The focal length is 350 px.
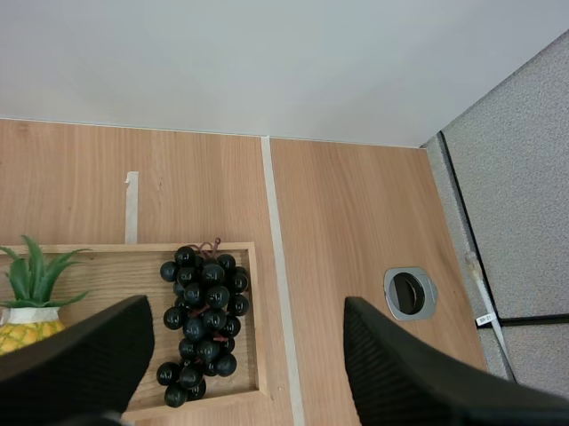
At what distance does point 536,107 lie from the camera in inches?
15.11

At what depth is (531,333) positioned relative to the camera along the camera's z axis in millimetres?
399

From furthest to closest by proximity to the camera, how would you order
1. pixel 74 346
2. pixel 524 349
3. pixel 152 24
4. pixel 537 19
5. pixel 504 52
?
1. pixel 524 349
2. pixel 504 52
3. pixel 537 19
4. pixel 152 24
5. pixel 74 346

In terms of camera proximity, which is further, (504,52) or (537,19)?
(504,52)

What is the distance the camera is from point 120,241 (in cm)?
36.6

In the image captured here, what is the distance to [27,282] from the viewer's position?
0.275 metres

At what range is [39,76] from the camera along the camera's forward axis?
32.1 centimetres

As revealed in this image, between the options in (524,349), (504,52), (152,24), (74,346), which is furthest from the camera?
(524,349)

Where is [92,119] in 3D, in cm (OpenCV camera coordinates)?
(-22.2, -11.1, 39.1)

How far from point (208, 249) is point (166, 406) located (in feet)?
0.498

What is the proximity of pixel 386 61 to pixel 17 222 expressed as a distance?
41.1 cm

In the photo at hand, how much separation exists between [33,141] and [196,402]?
326 mm

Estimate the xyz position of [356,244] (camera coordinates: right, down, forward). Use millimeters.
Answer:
(92, 37, 454)

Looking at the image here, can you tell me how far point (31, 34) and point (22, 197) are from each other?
0.162 metres

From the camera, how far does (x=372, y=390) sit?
0.273 feet

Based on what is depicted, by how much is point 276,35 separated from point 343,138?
218mm

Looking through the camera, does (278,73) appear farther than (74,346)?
Yes

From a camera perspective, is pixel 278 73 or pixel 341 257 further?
pixel 341 257

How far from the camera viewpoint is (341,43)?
0.327 m

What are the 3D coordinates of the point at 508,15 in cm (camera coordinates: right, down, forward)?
(20.8, -18.9, 32.0)

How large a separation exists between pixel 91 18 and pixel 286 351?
36.1 cm

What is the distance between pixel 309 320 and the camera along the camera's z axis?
0.400 meters

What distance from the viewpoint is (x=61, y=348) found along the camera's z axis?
0.073 metres
